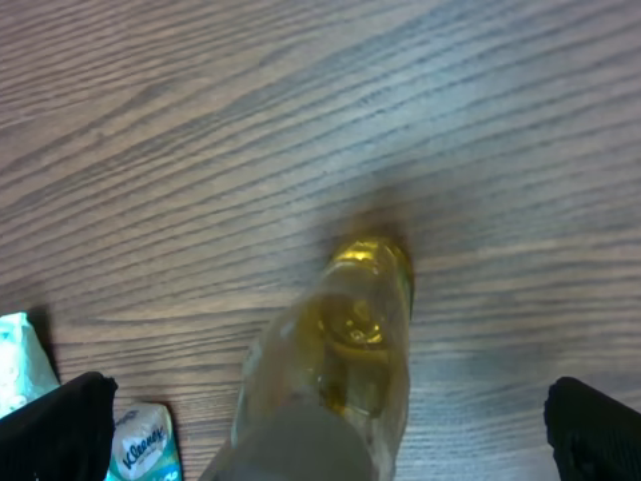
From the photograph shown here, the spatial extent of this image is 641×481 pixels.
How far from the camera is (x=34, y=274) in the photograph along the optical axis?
26.8cm

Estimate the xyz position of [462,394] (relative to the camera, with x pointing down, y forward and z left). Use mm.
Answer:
(81, 224, -75)

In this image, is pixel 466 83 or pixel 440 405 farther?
pixel 440 405

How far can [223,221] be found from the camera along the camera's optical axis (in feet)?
0.780

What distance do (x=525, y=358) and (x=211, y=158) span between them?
0.193 m

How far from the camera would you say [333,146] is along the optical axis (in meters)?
0.219

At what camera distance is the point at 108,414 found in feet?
0.317

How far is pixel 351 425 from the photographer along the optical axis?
0.277 feet

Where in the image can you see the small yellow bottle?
(343, 333)

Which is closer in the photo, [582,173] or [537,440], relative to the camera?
[582,173]

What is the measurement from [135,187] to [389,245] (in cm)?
14.4

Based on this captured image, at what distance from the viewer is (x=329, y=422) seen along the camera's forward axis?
8.2cm

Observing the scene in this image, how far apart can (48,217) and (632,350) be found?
1.063 ft

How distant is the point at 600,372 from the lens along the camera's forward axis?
0.682ft

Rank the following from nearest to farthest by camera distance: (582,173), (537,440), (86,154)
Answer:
(582,173) < (537,440) < (86,154)

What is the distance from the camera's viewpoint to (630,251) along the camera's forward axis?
0.197m

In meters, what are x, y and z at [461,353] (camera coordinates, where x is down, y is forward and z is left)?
(0.058, 0.221, -0.073)

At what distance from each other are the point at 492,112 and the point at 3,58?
26.9 cm
